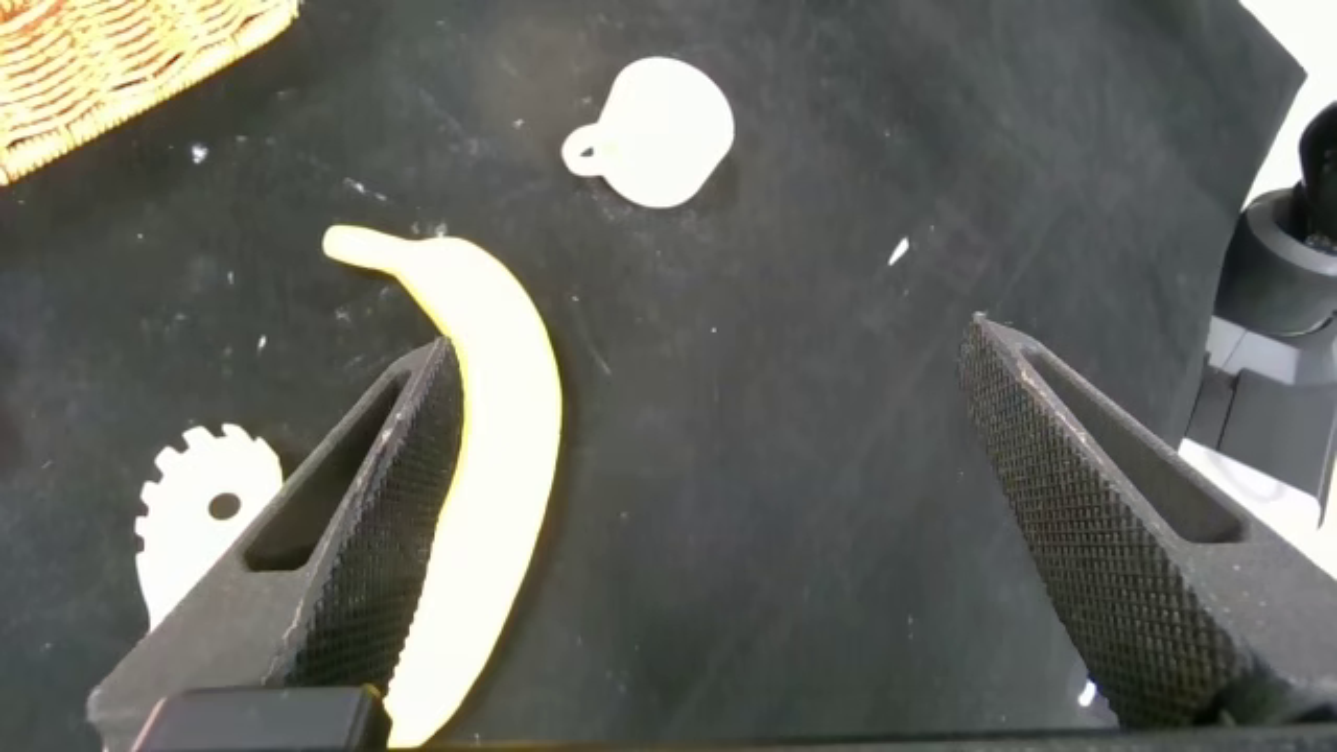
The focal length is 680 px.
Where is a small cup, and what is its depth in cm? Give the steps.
Location: (657, 143)
Edge pixels: (614, 186), (705, 74)
Size in pixels = √((705 − 614)² + (186 − 74)²) = 144 px
Real size ≈ 6.4 cm
Distance from the camera = focal length × real size ÷ size in pixels = 680 × 6.4 ÷ 144 = 30.2 cm
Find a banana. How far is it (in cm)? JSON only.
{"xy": [466, 291], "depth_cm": 24.5}
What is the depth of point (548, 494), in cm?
23.7
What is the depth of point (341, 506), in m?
0.078
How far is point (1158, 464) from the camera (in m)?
0.086
